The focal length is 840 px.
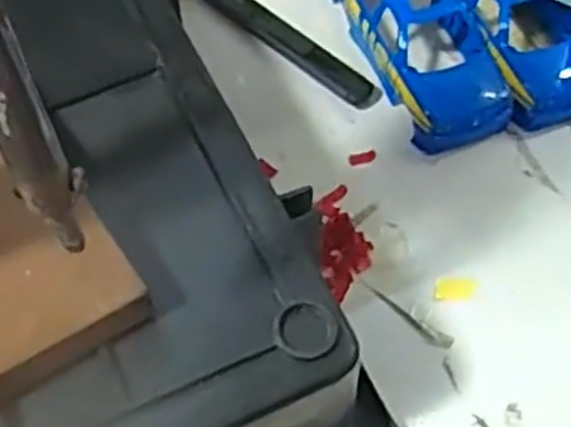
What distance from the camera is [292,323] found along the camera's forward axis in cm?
26.6

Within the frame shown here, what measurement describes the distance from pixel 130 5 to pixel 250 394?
0.542 ft

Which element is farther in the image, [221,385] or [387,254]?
[387,254]

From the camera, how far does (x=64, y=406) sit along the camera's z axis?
25.3 centimetres

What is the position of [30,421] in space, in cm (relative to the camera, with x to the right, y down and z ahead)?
(-7.4, 6.1, 24.9)

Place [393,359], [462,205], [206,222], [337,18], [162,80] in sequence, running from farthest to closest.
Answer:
[337,18] → [462,205] → [393,359] → [162,80] → [206,222]

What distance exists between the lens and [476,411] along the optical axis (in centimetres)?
34.6

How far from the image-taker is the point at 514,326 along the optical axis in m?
0.366

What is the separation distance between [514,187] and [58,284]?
0.237 m

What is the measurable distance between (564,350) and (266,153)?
163 millimetres

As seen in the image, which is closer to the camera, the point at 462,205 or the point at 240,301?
the point at 240,301

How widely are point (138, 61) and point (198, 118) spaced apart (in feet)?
0.116

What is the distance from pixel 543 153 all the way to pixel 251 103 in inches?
5.78

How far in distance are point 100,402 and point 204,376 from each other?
0.032 meters

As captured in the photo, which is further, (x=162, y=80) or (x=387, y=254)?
(x=387, y=254)

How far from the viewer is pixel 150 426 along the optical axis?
0.828 ft

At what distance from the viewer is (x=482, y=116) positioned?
0.409m

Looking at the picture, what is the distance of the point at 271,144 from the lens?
16.07 inches

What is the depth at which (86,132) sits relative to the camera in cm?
30.7

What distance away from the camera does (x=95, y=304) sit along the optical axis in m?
0.253

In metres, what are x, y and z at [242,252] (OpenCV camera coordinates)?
(-0.014, 0.013, 0.280)

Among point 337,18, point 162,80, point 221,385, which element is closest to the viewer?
point 221,385

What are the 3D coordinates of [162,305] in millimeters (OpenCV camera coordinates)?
(-39, 29, 271)
